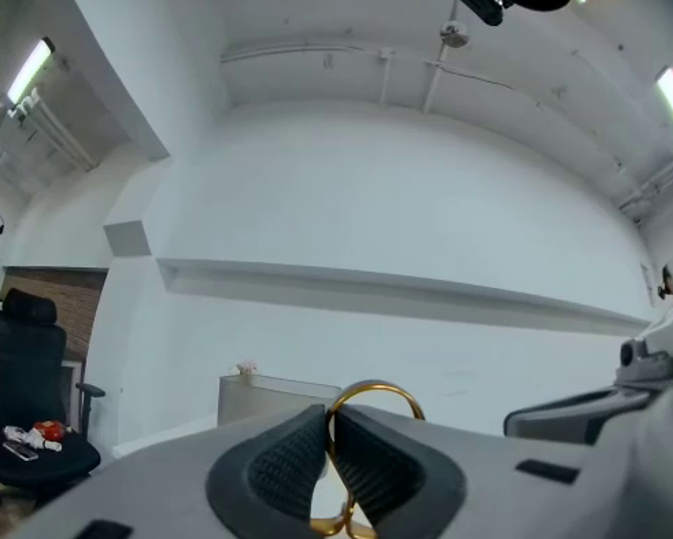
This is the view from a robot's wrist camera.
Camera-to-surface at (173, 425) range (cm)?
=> 72.1 cm.
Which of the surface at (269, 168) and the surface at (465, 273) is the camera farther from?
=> The surface at (269, 168), it's more distant.
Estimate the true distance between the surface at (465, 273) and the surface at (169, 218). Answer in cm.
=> Roughly 163.2 cm.
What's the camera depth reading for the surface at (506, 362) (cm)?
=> About 87.6 cm.
